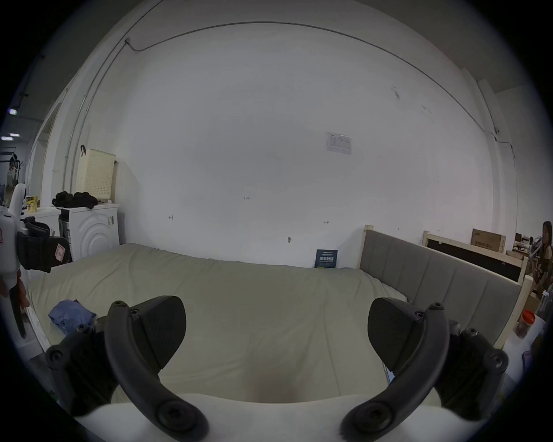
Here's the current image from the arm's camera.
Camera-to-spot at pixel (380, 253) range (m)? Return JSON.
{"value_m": 0.914}

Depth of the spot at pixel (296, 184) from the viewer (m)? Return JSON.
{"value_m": 1.186}

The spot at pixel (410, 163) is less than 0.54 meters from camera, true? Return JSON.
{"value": false}

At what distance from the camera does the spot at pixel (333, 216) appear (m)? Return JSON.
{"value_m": 1.216}

